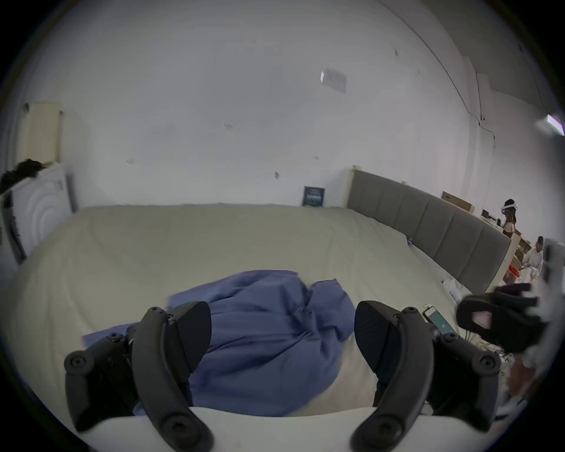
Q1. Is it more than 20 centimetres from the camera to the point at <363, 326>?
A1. No.

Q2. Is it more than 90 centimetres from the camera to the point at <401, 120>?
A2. Yes.

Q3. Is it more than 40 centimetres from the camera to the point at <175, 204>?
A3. Yes.

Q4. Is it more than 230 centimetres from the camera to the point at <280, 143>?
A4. No.

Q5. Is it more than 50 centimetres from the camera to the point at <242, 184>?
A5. Yes.

